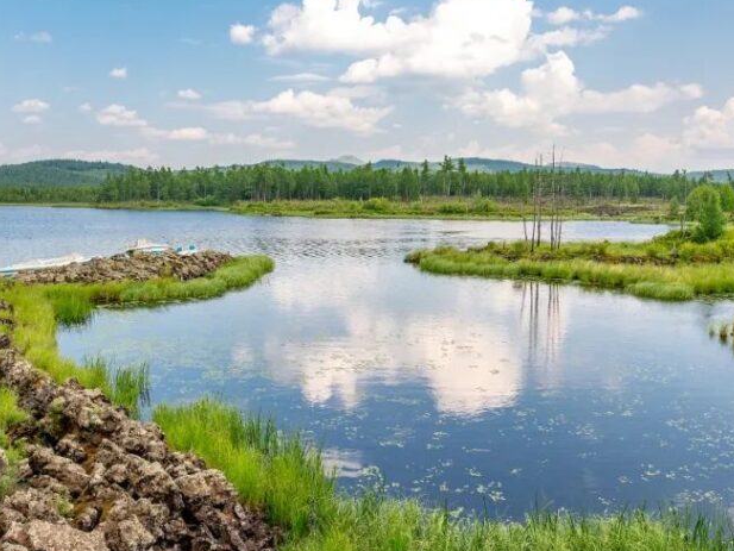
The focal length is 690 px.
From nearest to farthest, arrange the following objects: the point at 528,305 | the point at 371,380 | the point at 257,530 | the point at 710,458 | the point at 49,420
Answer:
1. the point at 257,530
2. the point at 49,420
3. the point at 710,458
4. the point at 371,380
5. the point at 528,305

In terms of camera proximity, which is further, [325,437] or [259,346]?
[259,346]

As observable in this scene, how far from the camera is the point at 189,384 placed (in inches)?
828

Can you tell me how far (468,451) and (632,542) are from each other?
605cm

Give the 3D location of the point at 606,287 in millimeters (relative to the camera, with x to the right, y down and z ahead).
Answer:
(15419, 744, 44718)

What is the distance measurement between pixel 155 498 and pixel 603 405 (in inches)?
535

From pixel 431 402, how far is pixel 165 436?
810cm

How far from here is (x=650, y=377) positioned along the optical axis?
22.7 metres

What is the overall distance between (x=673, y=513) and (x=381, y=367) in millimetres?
13188

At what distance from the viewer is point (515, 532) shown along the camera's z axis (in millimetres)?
10764

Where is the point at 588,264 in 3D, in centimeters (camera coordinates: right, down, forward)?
(1560, -78, 4881)

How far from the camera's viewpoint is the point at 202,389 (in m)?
20.5

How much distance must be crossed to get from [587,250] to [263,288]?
28.6 m

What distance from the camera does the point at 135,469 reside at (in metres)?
10.8

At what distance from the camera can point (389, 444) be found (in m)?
16.3

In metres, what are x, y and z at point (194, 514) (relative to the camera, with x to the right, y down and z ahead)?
(-2.53, 3.50, 10.20)

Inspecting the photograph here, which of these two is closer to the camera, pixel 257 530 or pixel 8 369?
pixel 257 530

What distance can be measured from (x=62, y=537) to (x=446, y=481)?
25.6 ft

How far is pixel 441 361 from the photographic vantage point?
80.4ft

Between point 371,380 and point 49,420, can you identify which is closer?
point 49,420

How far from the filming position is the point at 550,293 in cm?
4213

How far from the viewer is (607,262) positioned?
52253 millimetres

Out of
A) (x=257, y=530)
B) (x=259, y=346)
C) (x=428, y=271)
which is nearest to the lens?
(x=257, y=530)
